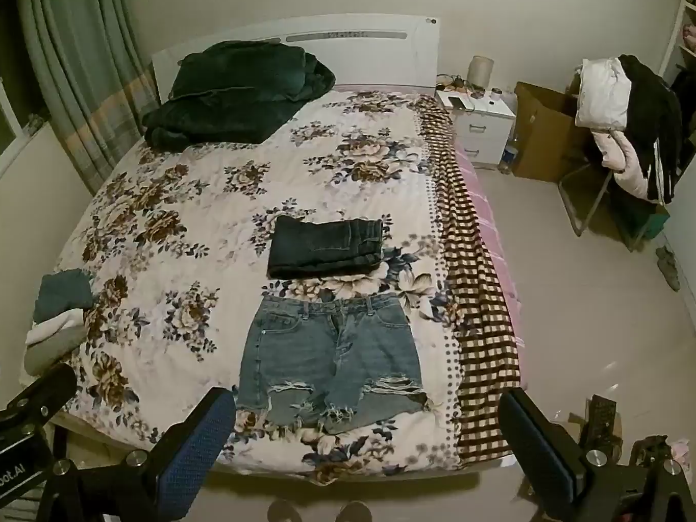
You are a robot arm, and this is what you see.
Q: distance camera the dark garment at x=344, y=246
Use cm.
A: 79.4 cm
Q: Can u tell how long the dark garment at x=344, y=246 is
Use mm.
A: 300 mm
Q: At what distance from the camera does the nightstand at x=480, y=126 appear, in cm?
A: 152.3 cm
